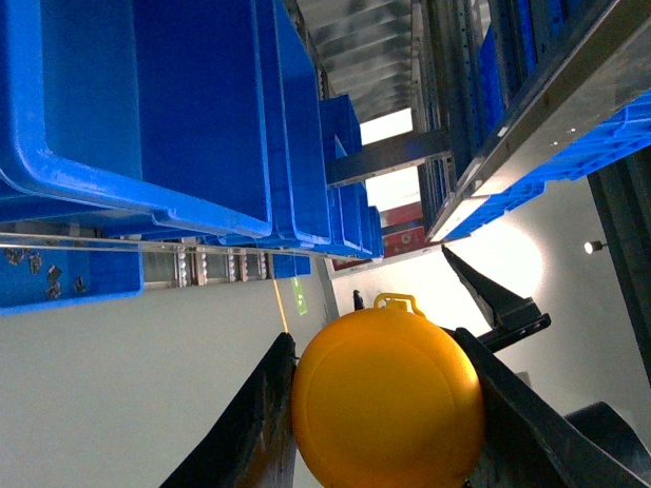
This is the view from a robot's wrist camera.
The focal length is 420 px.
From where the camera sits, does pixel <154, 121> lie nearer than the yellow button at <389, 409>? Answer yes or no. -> No.
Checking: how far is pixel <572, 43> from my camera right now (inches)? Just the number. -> 12.0
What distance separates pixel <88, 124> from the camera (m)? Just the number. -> 0.452
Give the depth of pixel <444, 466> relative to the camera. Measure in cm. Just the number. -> 7.4
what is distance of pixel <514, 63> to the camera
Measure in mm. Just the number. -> 585
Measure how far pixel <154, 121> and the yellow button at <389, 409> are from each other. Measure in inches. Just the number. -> 21.2
